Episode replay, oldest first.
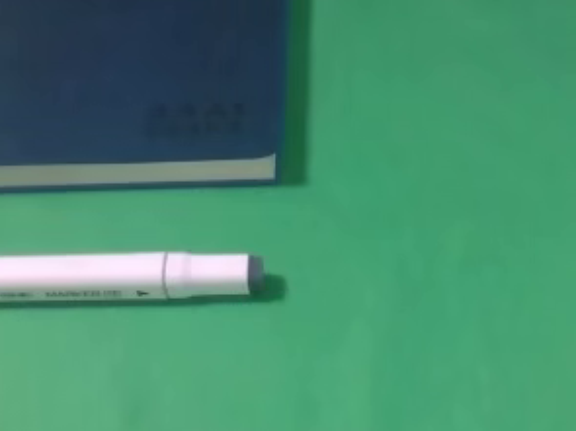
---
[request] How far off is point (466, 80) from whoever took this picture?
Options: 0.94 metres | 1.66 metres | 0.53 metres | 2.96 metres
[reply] 0.53 metres
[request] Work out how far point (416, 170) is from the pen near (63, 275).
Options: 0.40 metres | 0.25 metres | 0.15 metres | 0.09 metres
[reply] 0.15 metres
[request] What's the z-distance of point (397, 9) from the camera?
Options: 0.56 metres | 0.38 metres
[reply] 0.56 metres
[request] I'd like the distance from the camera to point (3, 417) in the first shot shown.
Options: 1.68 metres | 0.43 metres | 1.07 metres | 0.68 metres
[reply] 0.43 metres
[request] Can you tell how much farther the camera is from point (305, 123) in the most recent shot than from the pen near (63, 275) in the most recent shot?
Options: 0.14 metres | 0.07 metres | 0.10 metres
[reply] 0.07 metres
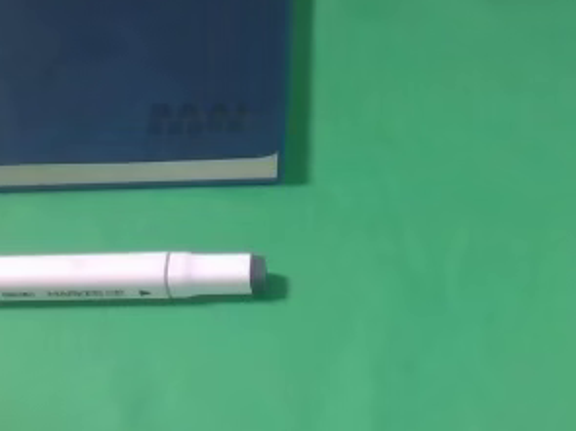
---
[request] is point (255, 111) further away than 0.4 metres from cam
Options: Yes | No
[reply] Yes
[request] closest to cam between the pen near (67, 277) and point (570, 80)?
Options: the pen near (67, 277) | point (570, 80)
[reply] the pen near (67, 277)
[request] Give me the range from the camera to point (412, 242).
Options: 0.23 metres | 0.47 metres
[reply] 0.47 metres
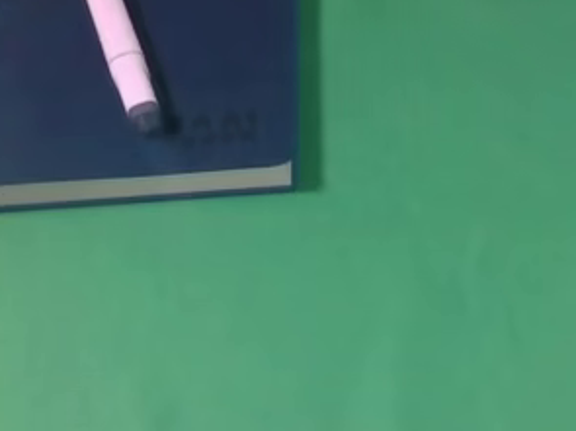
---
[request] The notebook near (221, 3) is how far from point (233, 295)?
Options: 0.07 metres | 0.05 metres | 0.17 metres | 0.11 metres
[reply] 0.17 metres
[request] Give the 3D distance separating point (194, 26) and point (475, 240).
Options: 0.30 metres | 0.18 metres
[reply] 0.18 metres
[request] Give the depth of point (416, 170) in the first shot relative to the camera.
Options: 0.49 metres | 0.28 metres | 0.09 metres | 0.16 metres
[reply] 0.49 metres
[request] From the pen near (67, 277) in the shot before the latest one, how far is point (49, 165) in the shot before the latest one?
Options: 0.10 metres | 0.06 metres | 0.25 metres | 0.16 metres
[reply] 0.06 metres
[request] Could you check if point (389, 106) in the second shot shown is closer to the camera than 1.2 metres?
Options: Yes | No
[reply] Yes
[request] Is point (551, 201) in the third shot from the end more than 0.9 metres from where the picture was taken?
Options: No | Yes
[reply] No
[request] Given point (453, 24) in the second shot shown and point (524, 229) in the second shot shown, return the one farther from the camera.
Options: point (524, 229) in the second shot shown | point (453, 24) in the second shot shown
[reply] point (453, 24) in the second shot shown
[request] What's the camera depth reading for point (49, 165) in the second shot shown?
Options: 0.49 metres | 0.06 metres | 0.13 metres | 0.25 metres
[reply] 0.49 metres
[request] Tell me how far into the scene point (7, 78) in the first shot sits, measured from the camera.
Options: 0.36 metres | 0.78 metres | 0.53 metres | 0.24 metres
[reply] 0.53 metres
